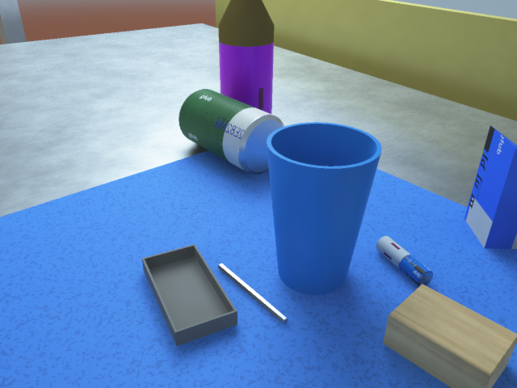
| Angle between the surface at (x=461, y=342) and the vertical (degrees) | 90° |
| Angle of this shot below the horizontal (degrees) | 30° |
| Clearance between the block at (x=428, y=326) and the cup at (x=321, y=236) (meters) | 0.049 metres |
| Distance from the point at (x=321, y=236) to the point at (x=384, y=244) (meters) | 0.091 metres |
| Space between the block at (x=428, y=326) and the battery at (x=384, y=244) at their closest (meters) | 0.025 metres |
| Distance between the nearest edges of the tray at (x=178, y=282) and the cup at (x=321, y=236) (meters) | 0.047 metres |
